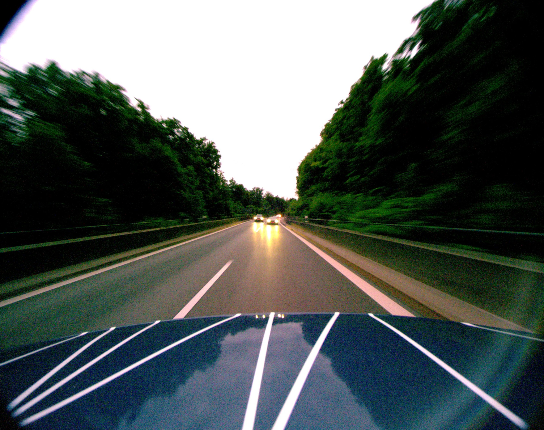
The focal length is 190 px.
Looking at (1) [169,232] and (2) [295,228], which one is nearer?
(1) [169,232]

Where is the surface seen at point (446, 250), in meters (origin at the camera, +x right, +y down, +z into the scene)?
(7.94, 1.52, 8.76)

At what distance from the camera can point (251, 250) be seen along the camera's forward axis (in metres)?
9.10

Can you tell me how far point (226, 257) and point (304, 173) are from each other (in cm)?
5694

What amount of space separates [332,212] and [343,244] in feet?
50.0

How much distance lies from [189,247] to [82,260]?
4385 mm

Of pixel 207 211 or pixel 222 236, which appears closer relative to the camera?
pixel 222 236

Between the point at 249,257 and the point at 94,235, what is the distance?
51.3 feet

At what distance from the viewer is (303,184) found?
186 ft

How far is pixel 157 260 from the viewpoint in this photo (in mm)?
7391

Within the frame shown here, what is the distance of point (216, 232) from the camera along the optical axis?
58.4 feet

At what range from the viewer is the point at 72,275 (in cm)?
529

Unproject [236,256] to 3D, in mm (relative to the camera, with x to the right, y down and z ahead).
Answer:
(-1473, 1615, 7762)

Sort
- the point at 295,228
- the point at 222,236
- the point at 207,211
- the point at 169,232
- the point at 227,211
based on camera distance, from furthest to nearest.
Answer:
the point at 227,211 → the point at 207,211 → the point at 295,228 → the point at 222,236 → the point at 169,232

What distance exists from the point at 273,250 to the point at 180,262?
392 centimetres

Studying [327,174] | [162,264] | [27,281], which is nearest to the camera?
[27,281]

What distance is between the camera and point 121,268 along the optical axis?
6.30 metres

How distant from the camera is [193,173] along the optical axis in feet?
129

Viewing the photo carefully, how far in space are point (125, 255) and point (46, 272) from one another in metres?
2.62

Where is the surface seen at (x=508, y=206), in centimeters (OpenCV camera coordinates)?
(957, -42, 777)

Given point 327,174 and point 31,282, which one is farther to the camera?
point 327,174

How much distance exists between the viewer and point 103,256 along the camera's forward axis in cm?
677

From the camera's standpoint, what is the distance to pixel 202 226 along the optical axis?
16147 millimetres
